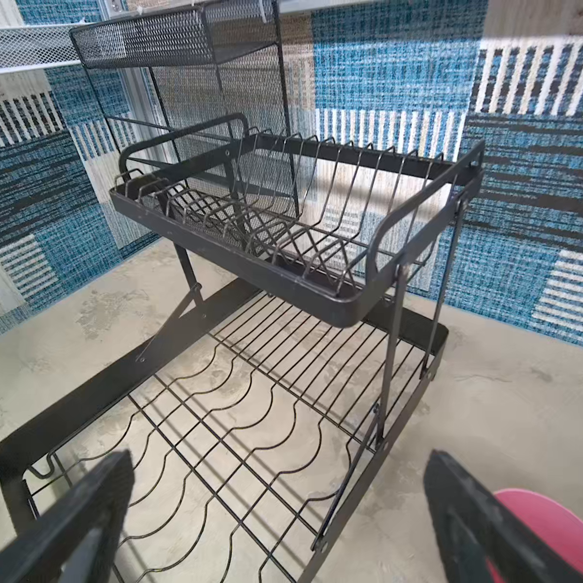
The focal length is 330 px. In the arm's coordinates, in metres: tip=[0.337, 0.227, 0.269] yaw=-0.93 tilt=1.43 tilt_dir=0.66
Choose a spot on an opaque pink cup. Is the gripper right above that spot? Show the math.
Opaque pink cup: at (563, 531)
Where the gripper would land: below the picture
Offset right in the picture ≈ 0.173 m
Offset up in the picture ≈ 0.041 m
Picture right, in the arm's axes = (cos(yaw), sin(yaw)) = (cos(-0.93), sin(-0.93)) = (0.598, -0.802)
Picture up, in the arm's axes = (-sin(yaw), cos(yaw)) = (0.802, 0.598)
Move = offset right * picture right + offset up * picture up = 0.173 * (0.598, -0.802) + 0.041 * (0.802, 0.598) = (0.136, -0.114) m
Goal = tip + move = (0.337, 0.227) + (0.136, -0.114) = (0.473, 0.113) m
Distance to move = sqrt(0.136^2 + (-0.114)^2) = 0.177 m
Lined up (within 0.02 m)? 0.177 >= 0.02, so no
